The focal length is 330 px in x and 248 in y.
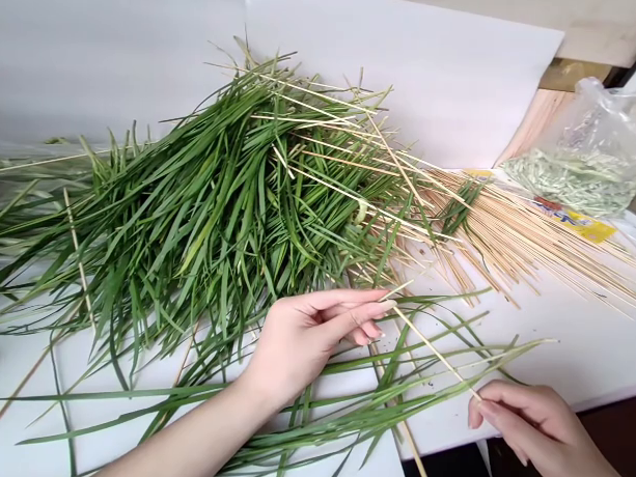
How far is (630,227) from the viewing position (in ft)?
1.698

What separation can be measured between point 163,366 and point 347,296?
18.0 cm

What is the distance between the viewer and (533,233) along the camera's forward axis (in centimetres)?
47.9

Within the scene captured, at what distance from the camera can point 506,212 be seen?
1.719 ft

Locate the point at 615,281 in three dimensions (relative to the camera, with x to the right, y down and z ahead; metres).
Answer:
(0.426, 0.087, 0.408)

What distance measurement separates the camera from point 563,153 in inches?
20.73

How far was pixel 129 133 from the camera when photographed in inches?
19.93

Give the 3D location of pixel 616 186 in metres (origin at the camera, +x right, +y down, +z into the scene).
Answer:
(0.574, -0.131, 0.522)

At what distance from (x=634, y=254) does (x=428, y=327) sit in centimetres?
41.1

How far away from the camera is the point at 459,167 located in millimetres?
685

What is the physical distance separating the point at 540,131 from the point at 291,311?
722 mm

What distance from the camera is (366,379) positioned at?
0.315 meters

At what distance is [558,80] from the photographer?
0.529 meters

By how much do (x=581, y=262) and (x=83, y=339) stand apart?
0.604 metres

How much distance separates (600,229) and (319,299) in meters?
0.549

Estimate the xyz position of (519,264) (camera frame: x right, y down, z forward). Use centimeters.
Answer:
(29.1, 5.2, 43.7)

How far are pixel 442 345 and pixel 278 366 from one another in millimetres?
182

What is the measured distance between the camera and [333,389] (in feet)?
1.014
